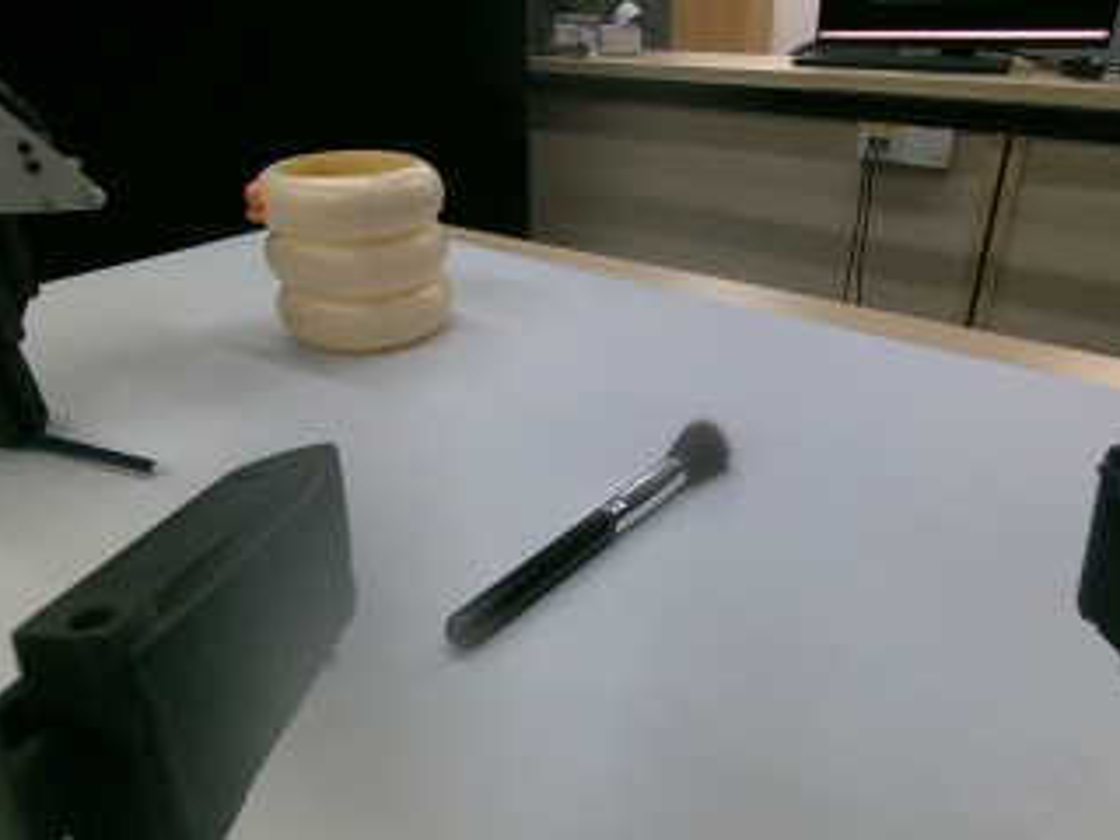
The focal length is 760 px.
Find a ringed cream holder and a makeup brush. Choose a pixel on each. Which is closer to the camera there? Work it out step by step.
Ringed cream holder: at (344, 204), depth ≈ 39.2 cm
Makeup brush: at (694, 460), depth ≈ 32.1 cm
Depths: 32.1 < 39.2
Closer to the camera: makeup brush
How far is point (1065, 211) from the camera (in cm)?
136.6
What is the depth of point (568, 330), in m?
0.470
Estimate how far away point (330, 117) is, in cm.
112.6
